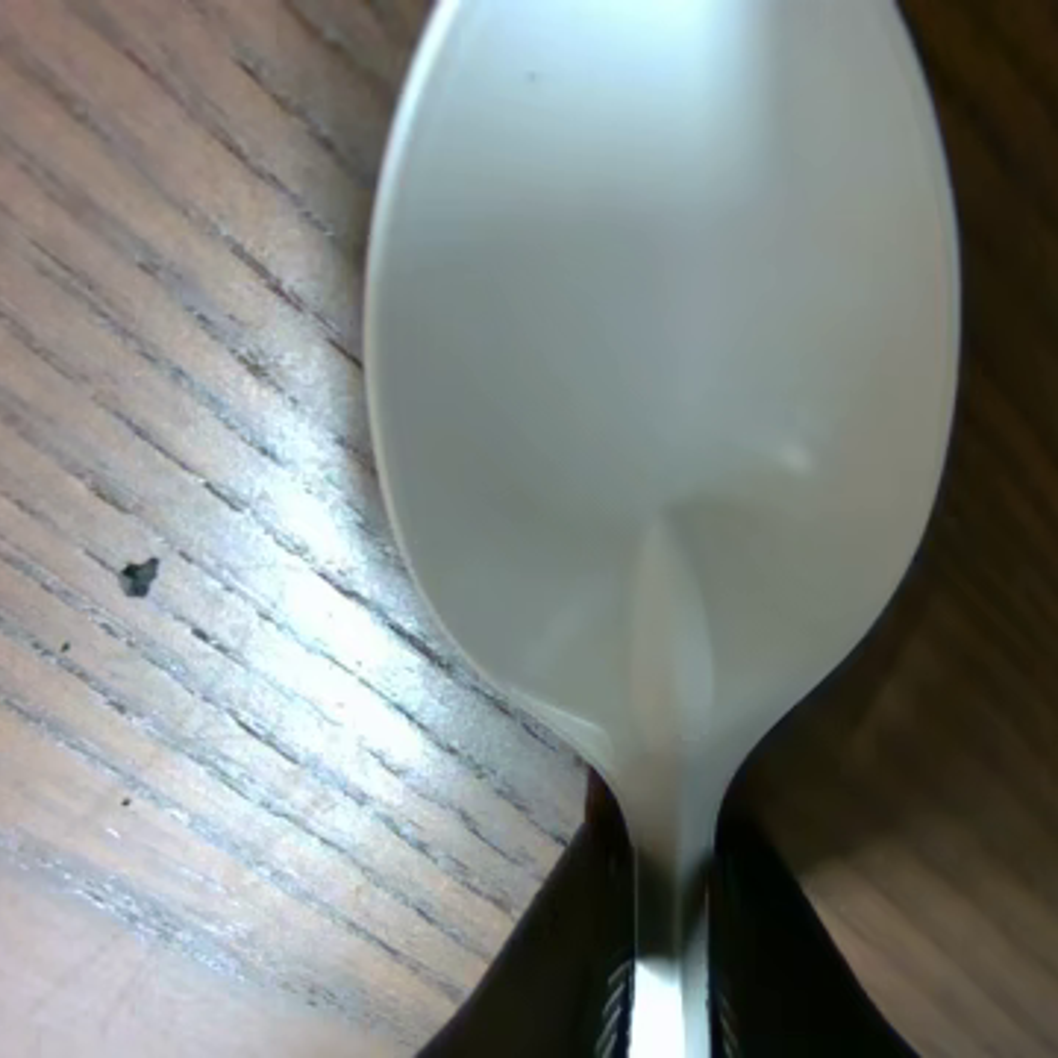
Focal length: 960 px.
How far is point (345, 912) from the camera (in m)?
0.101
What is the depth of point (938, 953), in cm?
10.3
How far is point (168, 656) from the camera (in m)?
0.085
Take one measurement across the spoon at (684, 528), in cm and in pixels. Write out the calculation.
Actual size ≈ 4.2 cm
Opposite edges: (395, 528), (921, 528)
Size in pixels = 921 - 395 = 526 px
